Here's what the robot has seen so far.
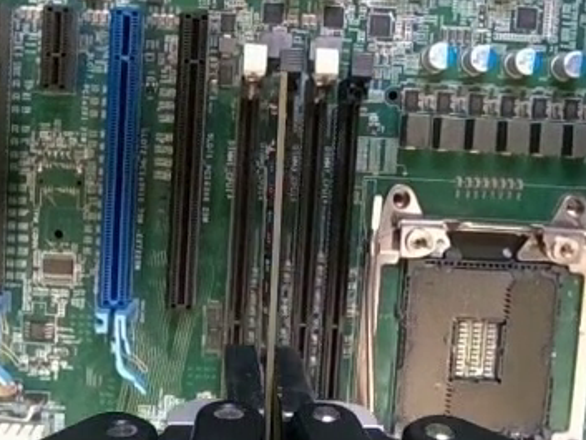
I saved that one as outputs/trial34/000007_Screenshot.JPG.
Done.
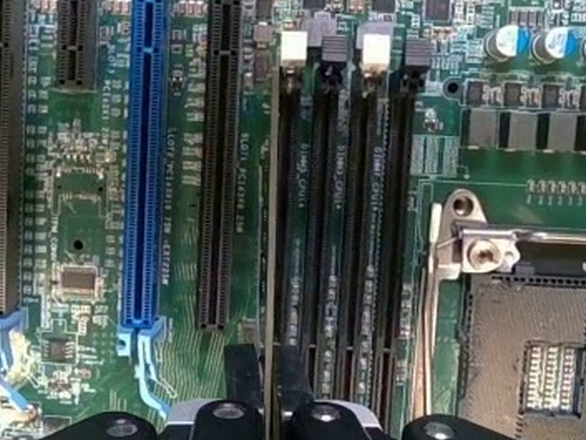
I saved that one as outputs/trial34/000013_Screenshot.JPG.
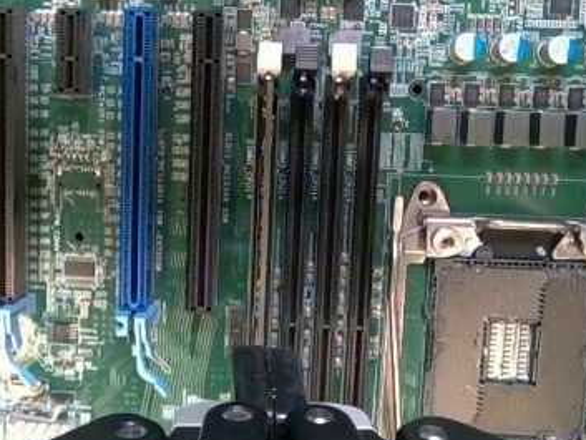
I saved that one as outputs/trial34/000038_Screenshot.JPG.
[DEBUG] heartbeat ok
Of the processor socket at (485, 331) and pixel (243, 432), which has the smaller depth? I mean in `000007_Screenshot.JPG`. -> pixel (243, 432)
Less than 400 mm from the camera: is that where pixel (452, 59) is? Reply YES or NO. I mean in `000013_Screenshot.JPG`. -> YES
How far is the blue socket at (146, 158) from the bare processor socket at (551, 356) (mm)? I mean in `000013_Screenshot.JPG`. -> roughly 125 mm
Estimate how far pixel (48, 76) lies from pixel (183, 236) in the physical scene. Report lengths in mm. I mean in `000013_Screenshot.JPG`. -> roughly 59 mm
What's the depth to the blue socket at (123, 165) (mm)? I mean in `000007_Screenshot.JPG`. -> roughly 188 mm
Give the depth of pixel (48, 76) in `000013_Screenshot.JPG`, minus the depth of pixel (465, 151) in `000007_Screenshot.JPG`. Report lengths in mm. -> -38 mm
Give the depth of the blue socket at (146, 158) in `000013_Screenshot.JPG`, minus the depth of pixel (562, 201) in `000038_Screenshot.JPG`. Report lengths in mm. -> -37 mm
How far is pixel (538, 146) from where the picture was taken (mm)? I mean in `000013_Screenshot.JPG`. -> roughly 181 mm
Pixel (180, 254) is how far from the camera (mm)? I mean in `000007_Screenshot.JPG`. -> roughly 195 mm
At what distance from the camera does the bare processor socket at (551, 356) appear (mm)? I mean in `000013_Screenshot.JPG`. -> roughly 193 mm
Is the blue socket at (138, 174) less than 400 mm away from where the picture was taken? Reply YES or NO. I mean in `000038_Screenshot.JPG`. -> YES
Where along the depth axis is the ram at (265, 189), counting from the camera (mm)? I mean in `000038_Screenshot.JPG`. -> roughly 199 mm
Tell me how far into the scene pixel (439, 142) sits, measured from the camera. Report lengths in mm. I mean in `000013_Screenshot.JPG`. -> roughly 184 mm
